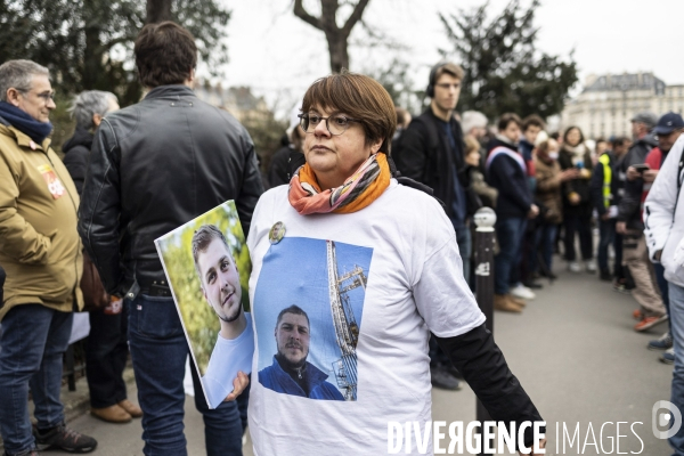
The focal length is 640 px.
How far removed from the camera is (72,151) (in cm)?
399

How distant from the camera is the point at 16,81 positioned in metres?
3.26

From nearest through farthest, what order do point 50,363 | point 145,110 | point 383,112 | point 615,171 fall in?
point 383,112 < point 145,110 < point 50,363 < point 615,171

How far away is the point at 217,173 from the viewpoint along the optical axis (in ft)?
9.25

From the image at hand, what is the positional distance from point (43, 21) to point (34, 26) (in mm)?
326

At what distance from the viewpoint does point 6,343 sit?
323 centimetres

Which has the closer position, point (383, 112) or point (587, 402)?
point (383, 112)

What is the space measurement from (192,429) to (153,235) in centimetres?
189

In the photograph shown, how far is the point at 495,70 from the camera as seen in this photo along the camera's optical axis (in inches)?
1096

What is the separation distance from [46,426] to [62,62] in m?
7.30

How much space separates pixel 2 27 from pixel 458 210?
6205 mm

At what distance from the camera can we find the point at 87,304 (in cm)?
362

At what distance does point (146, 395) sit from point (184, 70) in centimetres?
139

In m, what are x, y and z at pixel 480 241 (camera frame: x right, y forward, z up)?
(0.77, 3.56, -0.07)

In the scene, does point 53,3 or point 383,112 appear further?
point 53,3

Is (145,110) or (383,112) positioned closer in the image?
(383,112)

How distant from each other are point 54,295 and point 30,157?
0.71 meters

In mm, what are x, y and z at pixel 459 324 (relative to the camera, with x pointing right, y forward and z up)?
(334, 1813, -273)

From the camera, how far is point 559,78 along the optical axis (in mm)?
27516

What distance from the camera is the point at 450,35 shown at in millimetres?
27703

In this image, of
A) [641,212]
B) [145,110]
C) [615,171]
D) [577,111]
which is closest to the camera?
[145,110]

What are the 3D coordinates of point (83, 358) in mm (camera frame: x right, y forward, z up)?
(-1953, 4844, -987)

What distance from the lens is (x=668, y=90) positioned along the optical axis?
5996 millimetres
